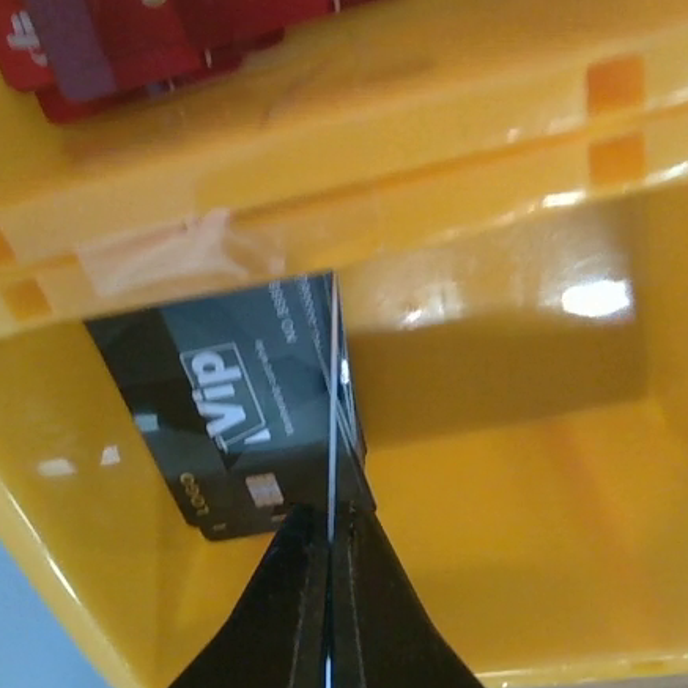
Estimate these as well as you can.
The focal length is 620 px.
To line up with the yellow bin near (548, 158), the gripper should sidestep right.
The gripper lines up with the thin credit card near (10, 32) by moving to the left.
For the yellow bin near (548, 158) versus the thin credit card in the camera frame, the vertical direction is down.
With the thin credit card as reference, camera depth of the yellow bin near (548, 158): closer.
